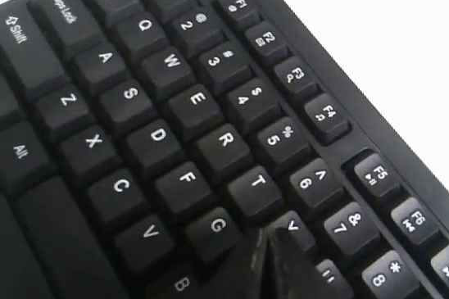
<question>find the forward offset of the keyboard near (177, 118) from the fingertips along the tool axis
[inches]</question>
<answer>1.5</answer>
<question>Is the keyboard on the left or right of the gripper as seen in the photo?</question>
<answer>left</answer>
<question>Is it an upward or downward move in the gripper's image to point at the keyboard?</question>
<answer>up</answer>
